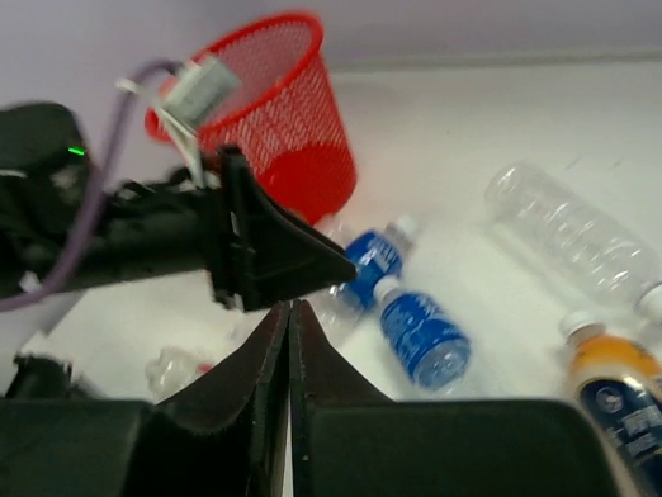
> depth of point column 71, row 76
(Unit: centimeters) Just the number.
77.1
> Please estimate how far point column 625, row 45 lies from point column 71, row 76. (Unit: centimeters) Just the number.
80.8
> Find which of point column 343, row 1 and point column 625, row 45 lies farther from the camera.
point column 343, row 1
> What's the distance from my viewpoint to point column 173, row 209? (Unit: centimeters) Just the number.
30.4
> Does the camera see point column 481, row 43 at a greater distance than point column 428, row 355? Yes or no?
yes
> What's the length of the vector from point column 343, row 1 to point column 55, row 331? (Unit: centimeters) Just the number.
75.1
